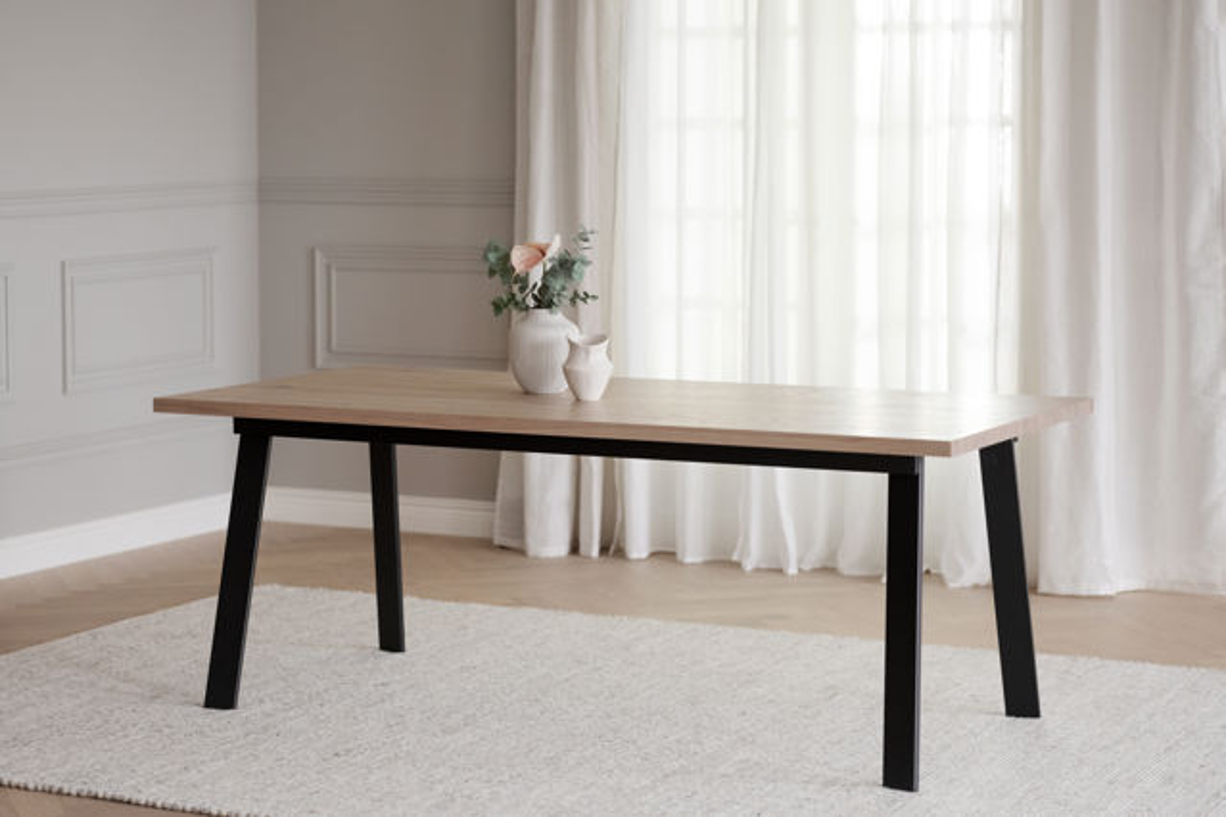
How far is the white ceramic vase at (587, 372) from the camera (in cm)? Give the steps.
Endpoints: (587, 335), (587, 402)
Actual size ≈ 15.8 cm
Size in the image = 402 − 335 = 67 px
Focal length ≈ 2890 px
Depth = focal length × actual size ÷ size in the image = 2890 × 15.8 ÷ 67 = 681.5 cm
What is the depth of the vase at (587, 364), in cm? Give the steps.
Endpoints: (587, 335), (587, 402)
Actual size ≈ 15.7 cm
Size in the image = 402 − 335 = 67 px
Depth = focal length × actual size ÷ size in the image = 2890 × 15.7 ÷ 67 = 677.2 cm
